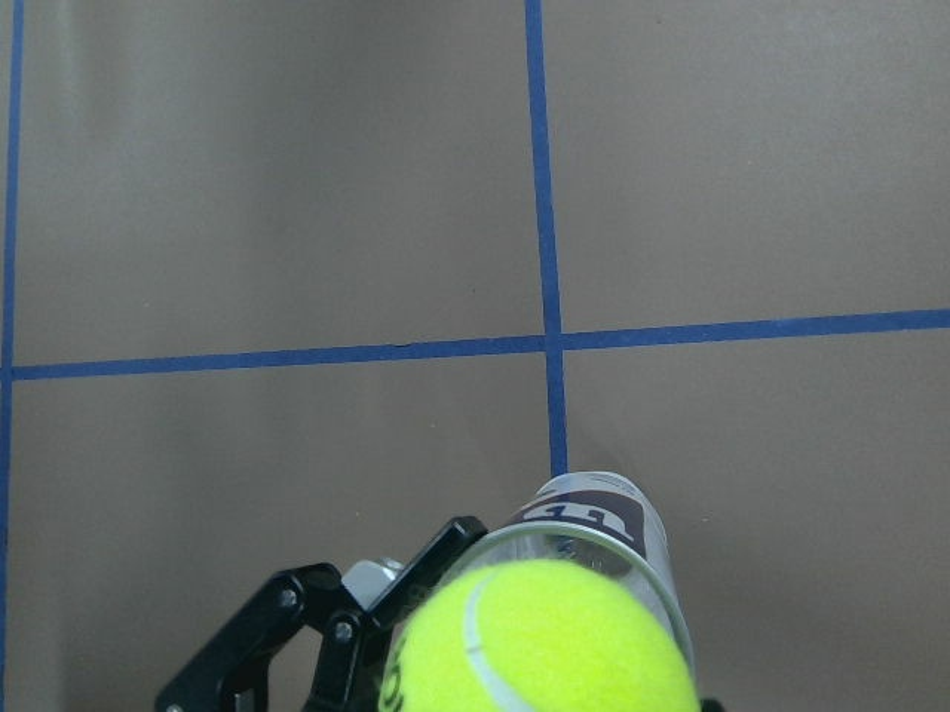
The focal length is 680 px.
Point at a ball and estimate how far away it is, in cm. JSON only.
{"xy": [520, 637], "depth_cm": 12.0}
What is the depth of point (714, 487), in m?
0.376
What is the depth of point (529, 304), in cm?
40.9
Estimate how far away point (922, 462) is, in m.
0.353
